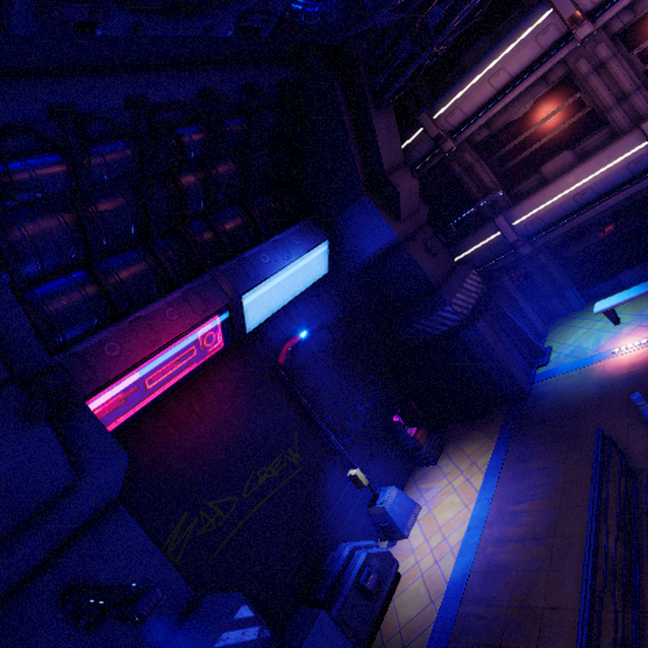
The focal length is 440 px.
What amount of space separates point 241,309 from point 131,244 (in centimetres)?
322

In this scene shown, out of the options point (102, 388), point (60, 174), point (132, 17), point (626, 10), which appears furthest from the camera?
point (626, 10)

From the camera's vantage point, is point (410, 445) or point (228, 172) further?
point (410, 445)

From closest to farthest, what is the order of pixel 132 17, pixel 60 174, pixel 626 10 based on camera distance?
pixel 132 17 < pixel 60 174 < pixel 626 10

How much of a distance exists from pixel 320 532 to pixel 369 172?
10.7m

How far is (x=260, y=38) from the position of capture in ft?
34.8

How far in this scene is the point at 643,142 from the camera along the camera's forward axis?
38.2 feet

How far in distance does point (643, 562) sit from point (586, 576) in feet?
5.91

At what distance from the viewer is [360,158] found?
44.1 feet

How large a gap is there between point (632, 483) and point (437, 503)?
17.2 ft

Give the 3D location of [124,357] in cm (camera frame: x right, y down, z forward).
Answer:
(-419, 65, 966)

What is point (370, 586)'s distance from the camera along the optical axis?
10.2 m

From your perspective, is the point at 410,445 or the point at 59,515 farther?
the point at 410,445

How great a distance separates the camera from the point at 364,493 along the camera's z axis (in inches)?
524

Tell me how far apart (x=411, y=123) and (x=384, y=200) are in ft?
11.9

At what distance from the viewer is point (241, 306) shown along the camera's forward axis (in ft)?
40.1

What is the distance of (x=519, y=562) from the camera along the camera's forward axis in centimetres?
895

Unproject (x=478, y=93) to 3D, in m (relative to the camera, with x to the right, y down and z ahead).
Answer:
(5.08, -7.59, 13.30)

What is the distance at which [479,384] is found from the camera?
14.5 meters

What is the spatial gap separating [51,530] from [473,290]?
1331 cm

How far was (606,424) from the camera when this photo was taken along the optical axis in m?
10.2

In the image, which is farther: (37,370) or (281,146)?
(281,146)

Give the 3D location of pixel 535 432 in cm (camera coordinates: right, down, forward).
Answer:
(581, 290, 1188)
